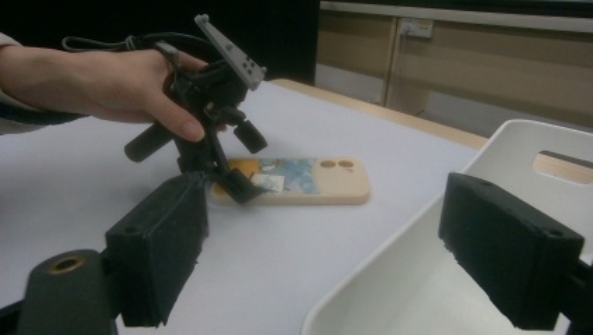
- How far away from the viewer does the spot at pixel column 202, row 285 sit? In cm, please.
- 23.1 cm
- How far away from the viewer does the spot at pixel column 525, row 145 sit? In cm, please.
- 25.9 cm
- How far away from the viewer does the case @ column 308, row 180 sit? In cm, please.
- 33.3 cm
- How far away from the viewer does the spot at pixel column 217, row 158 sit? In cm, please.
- 27.4 cm
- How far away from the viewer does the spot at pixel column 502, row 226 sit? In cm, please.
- 7.3 cm
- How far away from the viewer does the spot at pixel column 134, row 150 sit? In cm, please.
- 31.3 cm
